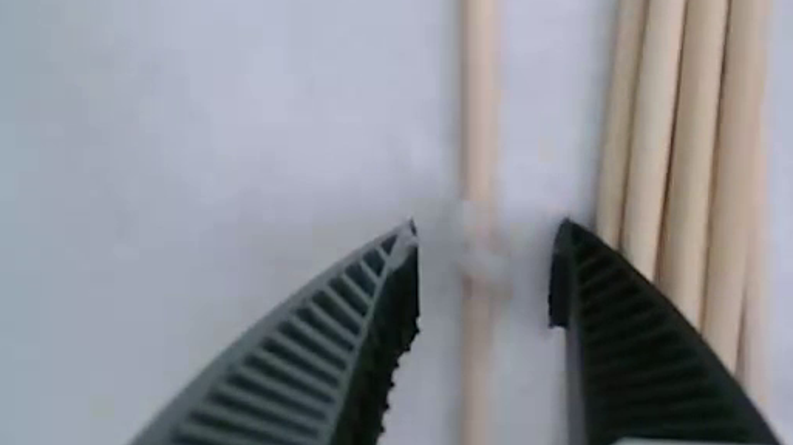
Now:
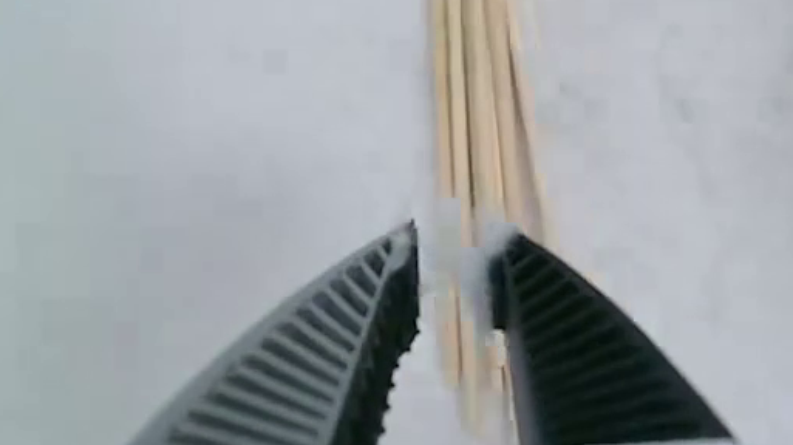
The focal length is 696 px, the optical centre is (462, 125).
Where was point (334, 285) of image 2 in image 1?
on the gripper
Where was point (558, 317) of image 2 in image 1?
on the gripper
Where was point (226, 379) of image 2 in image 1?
on the gripper
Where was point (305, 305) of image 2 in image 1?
on the gripper
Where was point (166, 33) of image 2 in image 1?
out of view
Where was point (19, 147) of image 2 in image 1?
out of view
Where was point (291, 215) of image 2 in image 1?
out of view
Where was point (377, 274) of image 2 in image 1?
on the gripper
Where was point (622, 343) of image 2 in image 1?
on the gripper
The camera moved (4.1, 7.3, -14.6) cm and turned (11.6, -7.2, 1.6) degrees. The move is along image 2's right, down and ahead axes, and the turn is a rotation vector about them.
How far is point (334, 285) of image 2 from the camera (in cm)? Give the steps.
Same point in image 1: it moves with the camera, so can't triangulate
Estimated depth: about 10.9 cm
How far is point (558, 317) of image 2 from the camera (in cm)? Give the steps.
Same point in image 1: it moves with the camera, so can't triangulate
Estimated depth: about 10.4 cm
